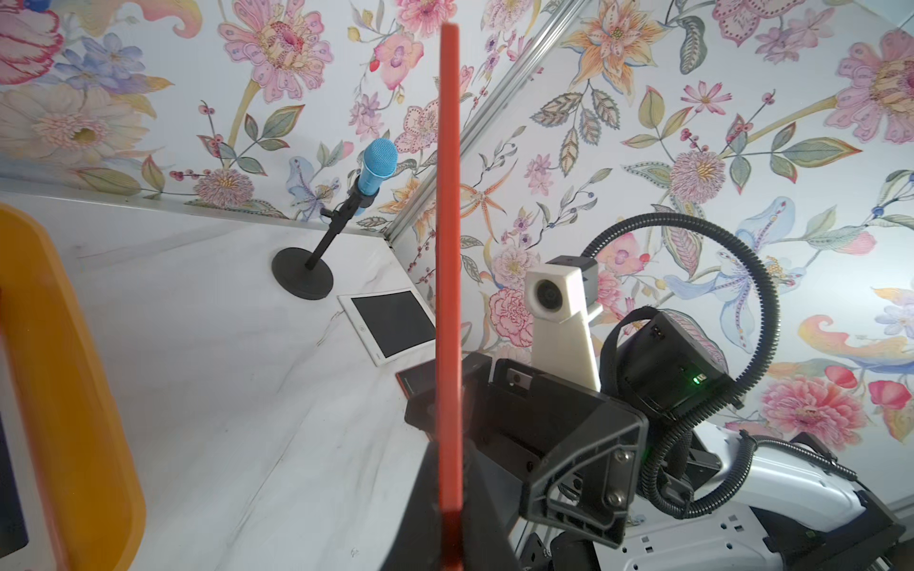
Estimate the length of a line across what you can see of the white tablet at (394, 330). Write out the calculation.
Actual span ~ 14.6 cm
Edge pixels: (380, 292), (404, 354)
Apparent span = sqrt((404 - 380)**2 + (354 - 292)**2) = 66 px
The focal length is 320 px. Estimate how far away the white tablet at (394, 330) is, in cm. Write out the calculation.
Depth = focal length * actual span / apparent span = 320 * 14.6 / 66 = 70.8 cm
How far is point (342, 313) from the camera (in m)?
0.613
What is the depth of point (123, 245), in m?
0.413
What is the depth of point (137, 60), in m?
0.386
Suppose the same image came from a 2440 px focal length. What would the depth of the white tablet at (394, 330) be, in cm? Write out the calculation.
Depth = focal length * actual span / apparent span = 2440 * 14.6 / 66 = 539.8 cm
